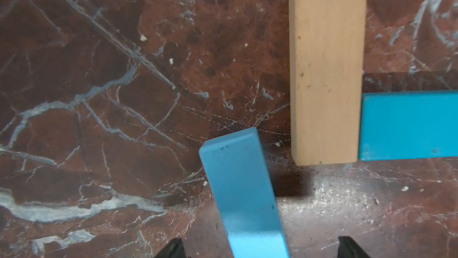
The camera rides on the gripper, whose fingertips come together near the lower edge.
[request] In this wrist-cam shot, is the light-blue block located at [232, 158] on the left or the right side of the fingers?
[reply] Left
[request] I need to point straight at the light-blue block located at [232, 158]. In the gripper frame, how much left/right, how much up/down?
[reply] 0.5in left, 1.3in up
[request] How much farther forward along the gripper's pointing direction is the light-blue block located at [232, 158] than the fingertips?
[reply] Approximately 0.8in
